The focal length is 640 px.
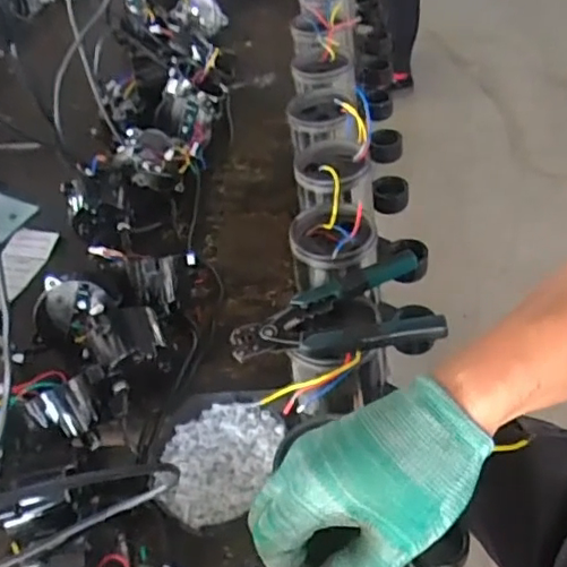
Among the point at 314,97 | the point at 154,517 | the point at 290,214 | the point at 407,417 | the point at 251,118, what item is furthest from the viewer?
the point at 251,118

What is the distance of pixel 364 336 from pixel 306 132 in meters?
0.37

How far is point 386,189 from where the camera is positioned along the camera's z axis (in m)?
0.92

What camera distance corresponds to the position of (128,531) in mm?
619

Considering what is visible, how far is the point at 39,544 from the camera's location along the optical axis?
566mm

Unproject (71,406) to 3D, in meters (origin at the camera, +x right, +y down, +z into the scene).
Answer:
(-0.219, 0.131, 0.684)

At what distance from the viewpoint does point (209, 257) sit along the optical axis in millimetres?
918

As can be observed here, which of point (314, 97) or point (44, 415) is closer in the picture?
point (44, 415)

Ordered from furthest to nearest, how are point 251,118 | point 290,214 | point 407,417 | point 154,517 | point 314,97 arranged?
point 251,118
point 290,214
point 314,97
point 154,517
point 407,417

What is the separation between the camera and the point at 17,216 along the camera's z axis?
3.509ft

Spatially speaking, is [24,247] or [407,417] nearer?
[407,417]

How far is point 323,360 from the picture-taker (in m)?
0.54

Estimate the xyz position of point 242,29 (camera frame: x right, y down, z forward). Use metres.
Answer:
(-0.083, -0.560, 1.461)

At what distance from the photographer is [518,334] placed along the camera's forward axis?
336 mm

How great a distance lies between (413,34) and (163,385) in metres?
2.08

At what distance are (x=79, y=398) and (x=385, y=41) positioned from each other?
946 mm

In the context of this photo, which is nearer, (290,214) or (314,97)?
(314,97)

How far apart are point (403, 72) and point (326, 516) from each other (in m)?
2.34

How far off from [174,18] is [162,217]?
583 millimetres

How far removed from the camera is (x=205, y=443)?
67.6 cm

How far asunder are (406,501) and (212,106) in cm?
92.3

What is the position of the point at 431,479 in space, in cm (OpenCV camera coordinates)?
(7.5, 9.8, 30.7)

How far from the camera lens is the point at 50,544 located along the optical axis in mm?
557
